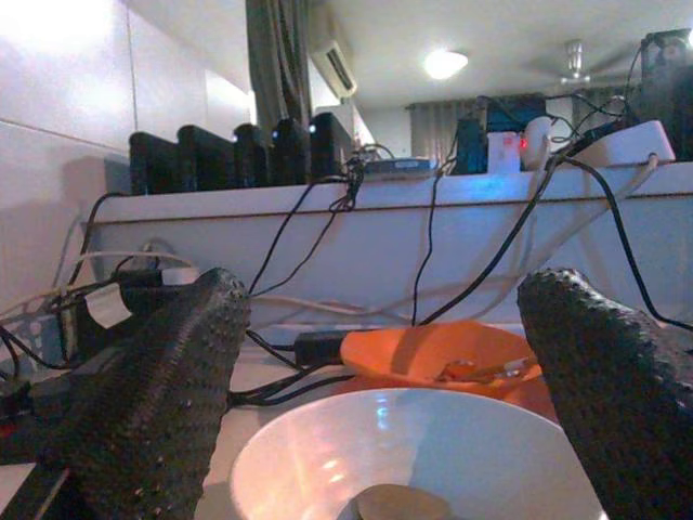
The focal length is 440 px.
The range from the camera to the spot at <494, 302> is 579 mm.
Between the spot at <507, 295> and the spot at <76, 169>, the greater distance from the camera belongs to the spot at <76, 169>.
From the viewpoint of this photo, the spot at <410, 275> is 585 mm away.
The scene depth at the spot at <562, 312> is 82 mm.
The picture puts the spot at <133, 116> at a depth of 794 mm.
